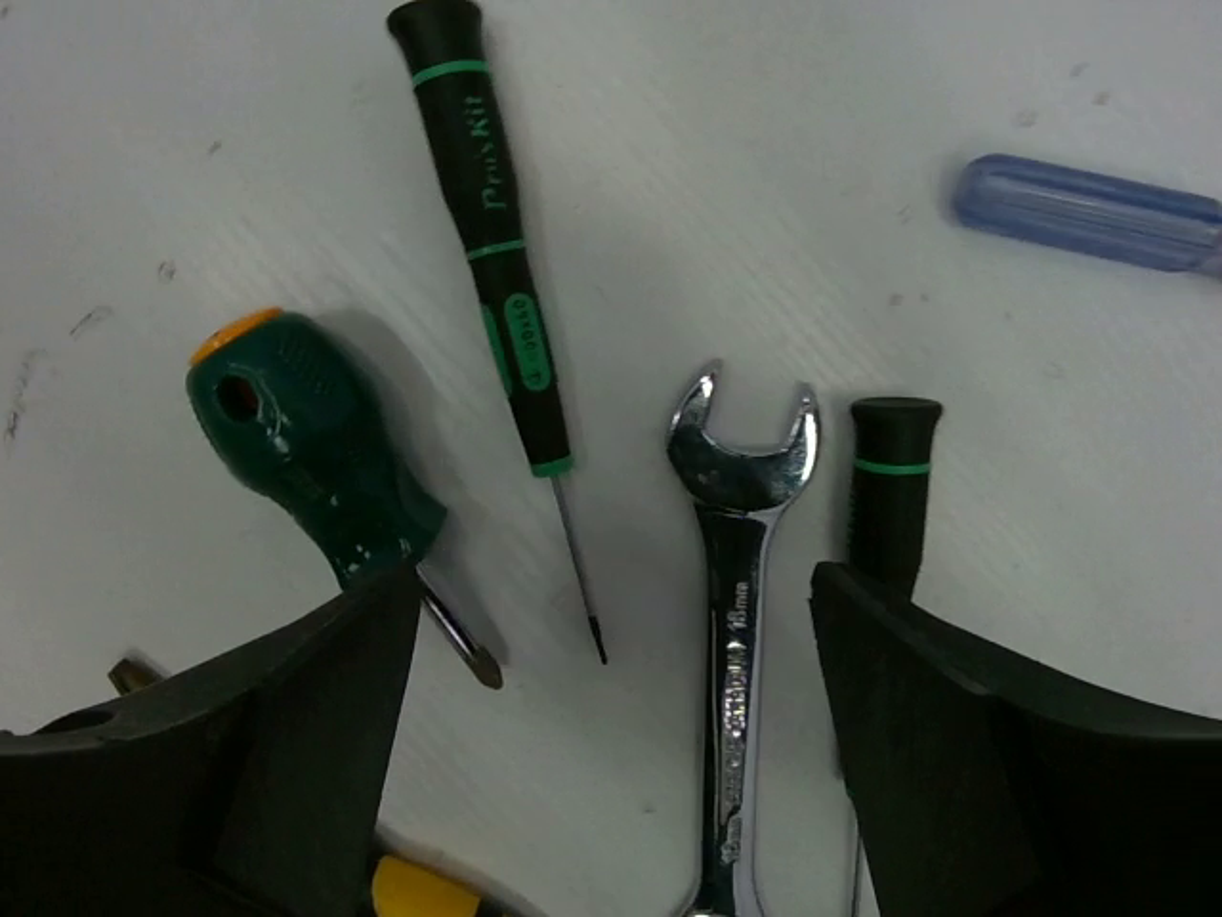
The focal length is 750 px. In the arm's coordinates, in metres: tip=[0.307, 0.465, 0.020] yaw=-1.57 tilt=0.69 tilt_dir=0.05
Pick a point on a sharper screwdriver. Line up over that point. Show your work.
Sharper screwdriver: at (892, 463)
Spot straight below the gripper: (616, 543)
Offset right in the picture ≈ 0.060 m
Offset up in the picture ≈ 0.021 m
Picture right, in the arm's axes = (cos(yaw), sin(yaw)) = (cos(-1.57), sin(-1.57)) = (0.001, -1.000)
Picture up, in the arm's axes = (-sin(yaw), cos(yaw)) = (1.000, 0.001)
Move = offset right × picture right + offset up × picture up = 0.060 × (0.001, -1.000) + 0.021 × (1.000, 0.001) = (0.021, -0.060) m
Target = tip + move = (0.307, 0.465) + (0.021, -0.060) = (0.328, 0.405) m
Length of the move = √(0.021² + (-0.060)²) = 0.064 m
Lined up to begin with (within 0.02 m)? 0.064 ≥ 0.02, so no
